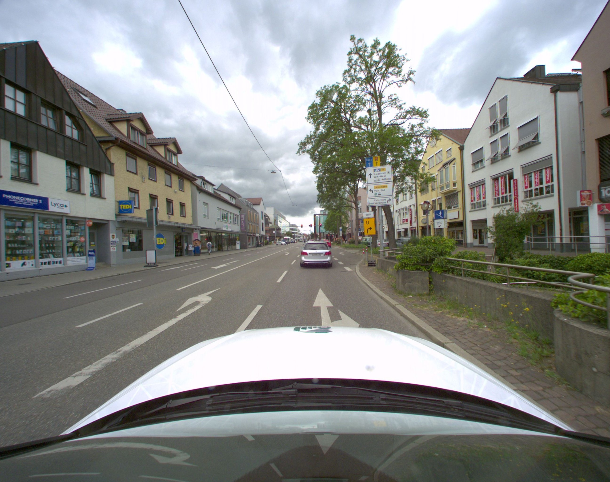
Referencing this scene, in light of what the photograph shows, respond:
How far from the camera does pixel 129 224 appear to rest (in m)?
17.1

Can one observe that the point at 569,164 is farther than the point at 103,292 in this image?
Yes

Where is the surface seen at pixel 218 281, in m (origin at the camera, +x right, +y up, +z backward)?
(-3.46, -1.57, -8.69)

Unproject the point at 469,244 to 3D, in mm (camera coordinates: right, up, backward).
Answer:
(18162, -494, -25806)

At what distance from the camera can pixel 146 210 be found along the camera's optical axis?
19.1m

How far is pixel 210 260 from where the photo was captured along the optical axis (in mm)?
20484

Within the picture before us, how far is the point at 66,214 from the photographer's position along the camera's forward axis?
12.7 metres

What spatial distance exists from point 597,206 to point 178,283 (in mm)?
20997

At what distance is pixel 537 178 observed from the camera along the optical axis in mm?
18183

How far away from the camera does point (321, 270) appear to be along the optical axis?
1158 cm

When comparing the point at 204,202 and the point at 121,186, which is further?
the point at 204,202

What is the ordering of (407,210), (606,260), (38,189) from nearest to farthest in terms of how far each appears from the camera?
(606,260) → (38,189) → (407,210)

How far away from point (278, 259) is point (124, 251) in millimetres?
11343

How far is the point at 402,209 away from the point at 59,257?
4404 cm

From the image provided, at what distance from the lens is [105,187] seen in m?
15.3

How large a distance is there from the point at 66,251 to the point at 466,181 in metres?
34.9

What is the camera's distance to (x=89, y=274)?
40.3 feet

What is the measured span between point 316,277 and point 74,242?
1540cm

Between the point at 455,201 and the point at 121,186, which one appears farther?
the point at 455,201

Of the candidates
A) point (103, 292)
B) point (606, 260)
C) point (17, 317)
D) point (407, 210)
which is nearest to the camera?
point (17, 317)

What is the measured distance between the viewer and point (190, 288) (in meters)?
7.43

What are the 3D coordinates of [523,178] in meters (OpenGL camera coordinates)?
(18.05, 5.13, -19.23)

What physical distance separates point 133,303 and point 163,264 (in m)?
13.7
